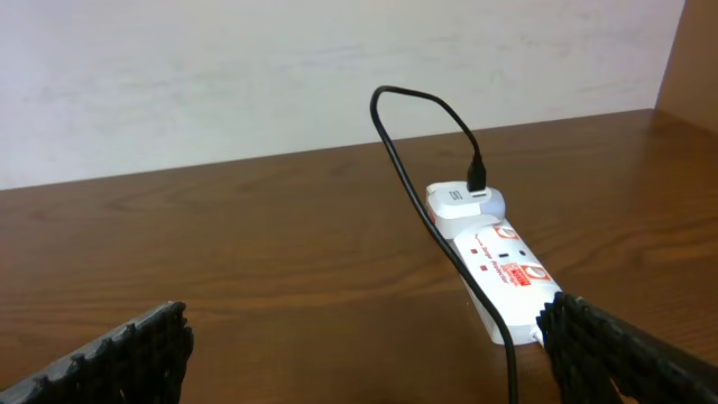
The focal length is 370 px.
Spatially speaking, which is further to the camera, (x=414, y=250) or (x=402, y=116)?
(x=402, y=116)

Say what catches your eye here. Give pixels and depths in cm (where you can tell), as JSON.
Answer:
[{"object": "socket", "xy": [505, 275], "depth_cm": 29.2}, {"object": "pale wall", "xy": [281, 67], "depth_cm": 55.1}, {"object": "white adapter", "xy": [458, 204], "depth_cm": 35.6}, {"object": "charger cable", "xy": [408, 187]}]

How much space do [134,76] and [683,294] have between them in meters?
0.70

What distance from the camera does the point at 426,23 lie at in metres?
0.53

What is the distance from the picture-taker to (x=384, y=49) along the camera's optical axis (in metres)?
0.55

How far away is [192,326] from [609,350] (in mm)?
326

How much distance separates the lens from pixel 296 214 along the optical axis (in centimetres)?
45.3

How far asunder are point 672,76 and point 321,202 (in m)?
0.60

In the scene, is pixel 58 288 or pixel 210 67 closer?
pixel 58 288

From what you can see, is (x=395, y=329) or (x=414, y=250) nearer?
(x=395, y=329)

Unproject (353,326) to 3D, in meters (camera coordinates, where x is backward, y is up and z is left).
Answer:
(-0.300, -0.104, 0.001)

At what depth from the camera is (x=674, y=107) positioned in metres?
0.58

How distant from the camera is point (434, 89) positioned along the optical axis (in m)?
0.58

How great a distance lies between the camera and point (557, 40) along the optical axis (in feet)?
1.83

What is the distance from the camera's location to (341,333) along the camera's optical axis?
0.29 m

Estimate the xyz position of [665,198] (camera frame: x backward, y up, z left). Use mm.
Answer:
(-397, 2, -341)

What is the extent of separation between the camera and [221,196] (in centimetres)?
51.6

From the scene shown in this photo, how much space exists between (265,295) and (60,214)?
0.40 m
